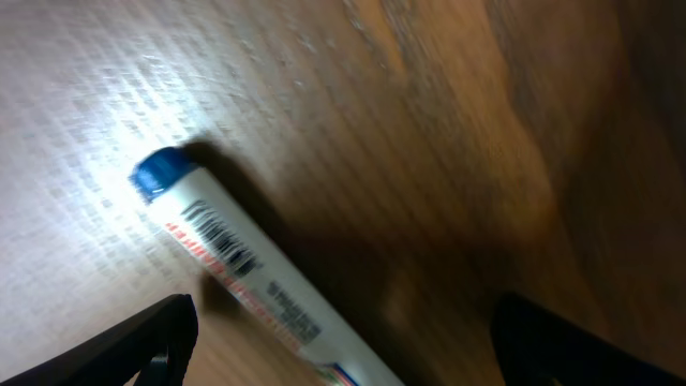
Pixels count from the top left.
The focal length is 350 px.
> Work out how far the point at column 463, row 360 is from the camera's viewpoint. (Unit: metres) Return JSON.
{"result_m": 0.106}
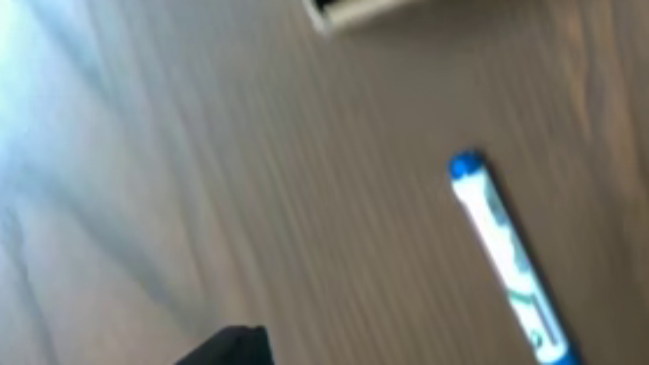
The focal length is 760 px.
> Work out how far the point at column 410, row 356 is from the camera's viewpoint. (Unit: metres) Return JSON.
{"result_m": 0.345}
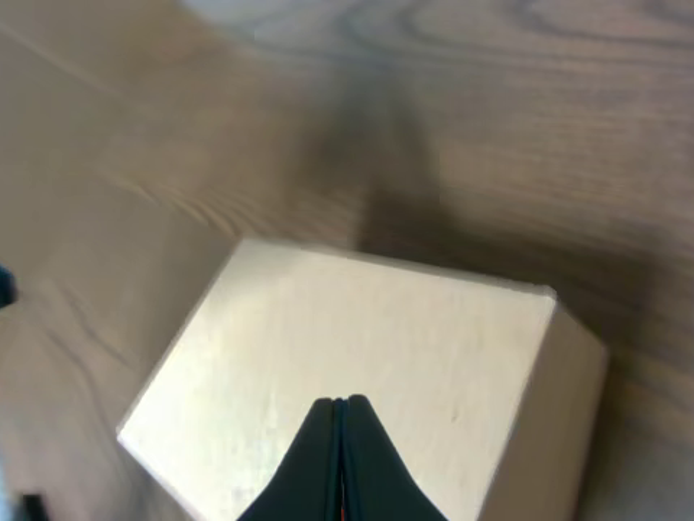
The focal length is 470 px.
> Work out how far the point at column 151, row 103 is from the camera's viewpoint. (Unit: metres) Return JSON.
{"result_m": 0.747}
